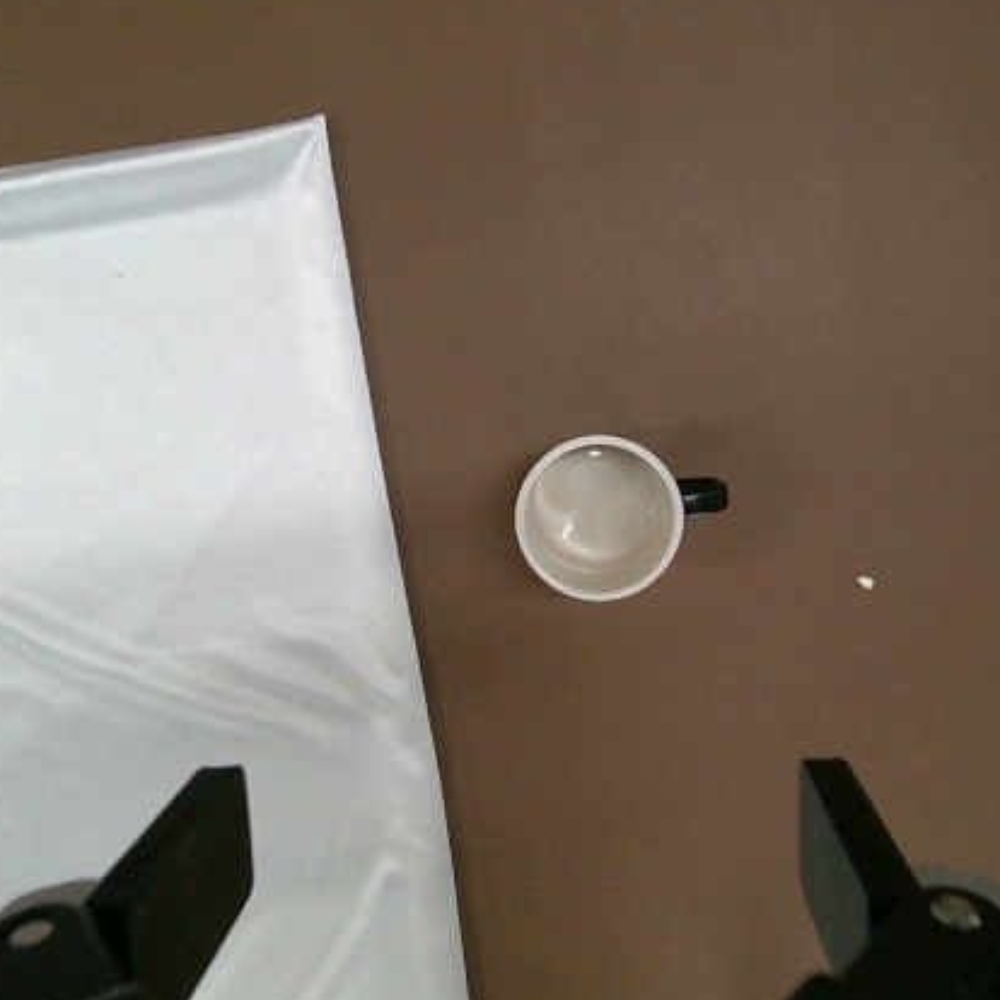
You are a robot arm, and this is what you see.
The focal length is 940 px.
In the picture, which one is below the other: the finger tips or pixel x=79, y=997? Pixel x=79, y=997.
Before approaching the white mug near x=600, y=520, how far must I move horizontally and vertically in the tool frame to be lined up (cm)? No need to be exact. Right: 2 centimetres, down: 5 centimetres.
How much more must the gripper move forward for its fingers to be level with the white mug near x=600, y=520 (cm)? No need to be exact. 45 centimetres.
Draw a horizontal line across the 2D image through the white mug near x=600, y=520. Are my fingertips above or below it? Below.
